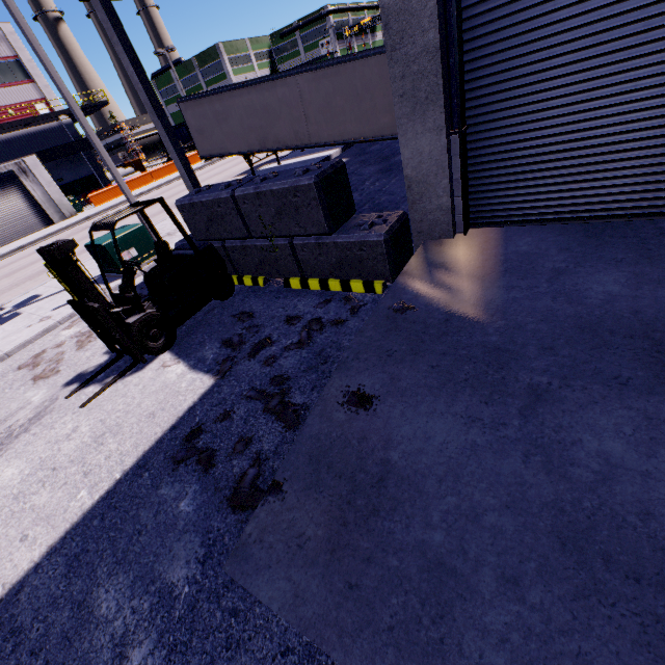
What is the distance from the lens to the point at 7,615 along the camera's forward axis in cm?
302

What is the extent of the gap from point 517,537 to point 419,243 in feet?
15.3

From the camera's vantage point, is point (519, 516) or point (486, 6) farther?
point (486, 6)

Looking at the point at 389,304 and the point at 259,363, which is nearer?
the point at 389,304

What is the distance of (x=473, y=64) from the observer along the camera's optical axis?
14.1 feet

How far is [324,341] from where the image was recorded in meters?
4.94

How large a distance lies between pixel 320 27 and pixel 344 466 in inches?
3603

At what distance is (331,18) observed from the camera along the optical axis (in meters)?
66.8

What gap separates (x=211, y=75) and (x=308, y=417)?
89.7 m

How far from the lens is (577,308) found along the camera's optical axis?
3512 mm

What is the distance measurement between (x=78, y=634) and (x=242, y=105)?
1807 cm

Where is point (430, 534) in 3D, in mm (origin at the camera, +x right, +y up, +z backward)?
(728, -1498, -2465)

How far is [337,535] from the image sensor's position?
268 centimetres

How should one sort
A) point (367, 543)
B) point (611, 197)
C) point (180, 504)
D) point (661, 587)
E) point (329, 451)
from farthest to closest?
point (611, 197) → point (180, 504) → point (329, 451) → point (367, 543) → point (661, 587)

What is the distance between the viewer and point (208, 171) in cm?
2950

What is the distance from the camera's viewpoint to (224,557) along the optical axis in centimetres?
289

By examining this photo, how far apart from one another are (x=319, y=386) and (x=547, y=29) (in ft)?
16.1

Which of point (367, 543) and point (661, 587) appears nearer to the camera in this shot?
point (661, 587)

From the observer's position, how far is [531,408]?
9.25 feet

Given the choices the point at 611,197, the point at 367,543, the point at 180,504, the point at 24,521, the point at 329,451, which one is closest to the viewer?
the point at 367,543

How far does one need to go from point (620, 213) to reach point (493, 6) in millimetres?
3054

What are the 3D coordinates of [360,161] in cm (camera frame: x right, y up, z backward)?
(137, 852, -1658)

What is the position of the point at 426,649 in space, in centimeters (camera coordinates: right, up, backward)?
(58, -197, -206)
